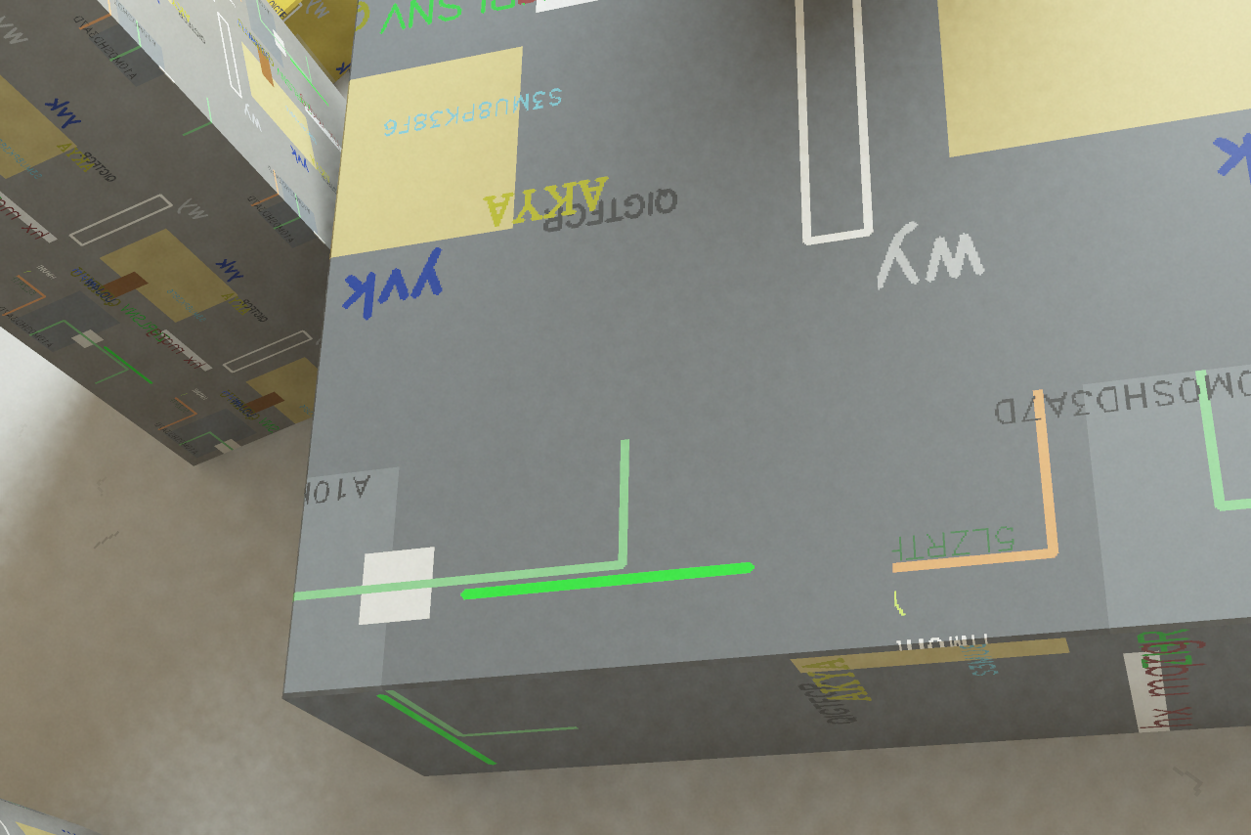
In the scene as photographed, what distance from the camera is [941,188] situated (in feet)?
1.022

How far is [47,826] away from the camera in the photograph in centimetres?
35.1

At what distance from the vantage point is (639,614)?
0.295m

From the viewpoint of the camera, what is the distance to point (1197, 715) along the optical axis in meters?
0.311

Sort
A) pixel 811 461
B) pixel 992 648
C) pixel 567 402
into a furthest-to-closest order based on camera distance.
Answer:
pixel 567 402 → pixel 811 461 → pixel 992 648

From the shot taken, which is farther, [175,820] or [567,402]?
[175,820]

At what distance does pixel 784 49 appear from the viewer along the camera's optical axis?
0.336 meters

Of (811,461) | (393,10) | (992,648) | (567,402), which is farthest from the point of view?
(393,10)

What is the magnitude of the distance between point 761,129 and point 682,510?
0.081 metres

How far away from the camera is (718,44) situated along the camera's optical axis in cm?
34.2

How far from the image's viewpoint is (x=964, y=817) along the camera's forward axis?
32.7 centimetres

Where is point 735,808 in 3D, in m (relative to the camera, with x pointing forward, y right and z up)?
(0.342, 0.023, -0.080)

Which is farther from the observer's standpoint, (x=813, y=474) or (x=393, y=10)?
(x=393, y=10)

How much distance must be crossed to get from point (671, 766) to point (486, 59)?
6.13 inches

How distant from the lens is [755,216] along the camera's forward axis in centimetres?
32.2

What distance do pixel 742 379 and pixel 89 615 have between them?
0.195 metres

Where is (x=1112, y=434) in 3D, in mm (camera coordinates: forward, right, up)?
(281, 82, -3)

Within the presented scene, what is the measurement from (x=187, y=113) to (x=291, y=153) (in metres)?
0.047

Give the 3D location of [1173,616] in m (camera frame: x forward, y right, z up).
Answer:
(0.266, 0.087, -0.032)

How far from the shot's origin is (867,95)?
1.067ft

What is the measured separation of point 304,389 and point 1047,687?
0.195 m
